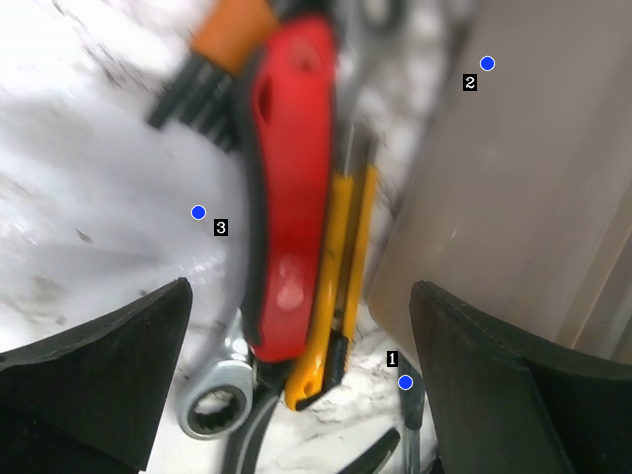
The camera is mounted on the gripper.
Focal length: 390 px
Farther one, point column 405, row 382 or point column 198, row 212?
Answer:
Point column 405, row 382
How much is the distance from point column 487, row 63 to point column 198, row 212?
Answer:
Approximately 14.3 cm
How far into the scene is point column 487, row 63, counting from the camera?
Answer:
Approximately 17.1 cm
